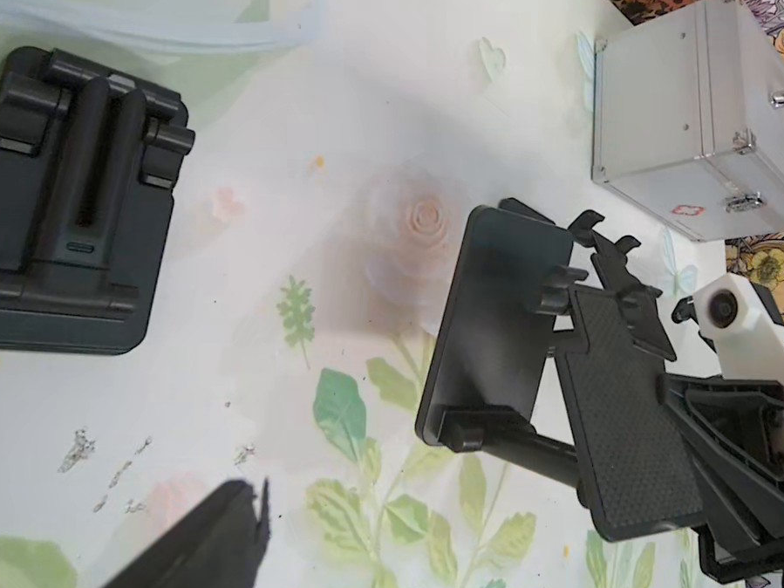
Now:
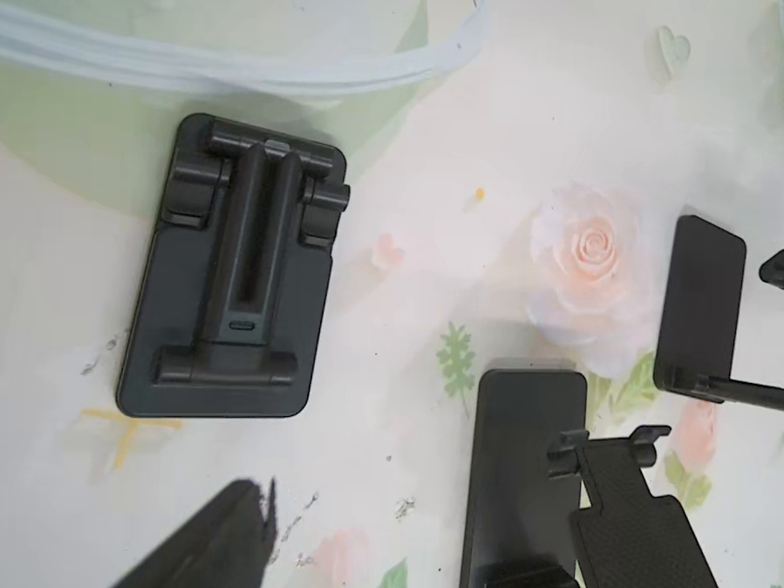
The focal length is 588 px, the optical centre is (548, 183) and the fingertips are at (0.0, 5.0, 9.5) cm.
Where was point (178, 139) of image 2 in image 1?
[5, 70]
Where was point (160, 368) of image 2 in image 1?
out of view
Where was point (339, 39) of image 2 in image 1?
[181, 2]
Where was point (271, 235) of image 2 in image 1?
[113, 167]
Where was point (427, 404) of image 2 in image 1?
[268, 353]
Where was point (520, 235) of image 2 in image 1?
[357, 203]
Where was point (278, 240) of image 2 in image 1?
[120, 171]
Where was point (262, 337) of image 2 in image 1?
[102, 262]
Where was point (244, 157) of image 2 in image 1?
[85, 88]
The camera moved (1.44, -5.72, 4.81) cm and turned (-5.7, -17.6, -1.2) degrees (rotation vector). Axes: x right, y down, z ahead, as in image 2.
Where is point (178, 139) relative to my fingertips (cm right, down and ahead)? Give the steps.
In image 1: (5, 70)
Lens distortion: small
With the camera's turn undone = (5, 70) rotated by (5.7, 17.6, 1.2) degrees = (267, 28)
Parallax in y = 28 - 139 = -111 px
Pixels from centre = 28 - 183 = -155 px
Depth = (focal length * move down - pixels from centre * move ahead) / parallax = (588 * (-5.72) - (-155) * 4.81) / (-111) = (-3363.36 - (-745.55)) / (-111) = -2617.81 / (-111) = 23.6 cm
Right of the camera ~ -14.9 cm
Down from the camera ~ -1.6 cm
Offset = (right, down, depth) - fingertips = (-14.9, -1.6, 23.6) - (0.0, 5.0, 9.5) = (-14.9, -6.6, 14.1) cm
Between the fingers? no
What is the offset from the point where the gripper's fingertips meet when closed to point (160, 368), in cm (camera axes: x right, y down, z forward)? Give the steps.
In image 1: out of view, so can't triangulate
Depth by eye ~ 21.8 cm
Right of the camera ~ -14.4 cm
Down from the camera ~ 6.5 cm
Offset = (right, down, depth) - fingertips = (-14.4, 6.5, 21.8) - (0.0, 5.0, 9.5) = (-14.4, 1.5, 12.3) cm
Between the fingers? no
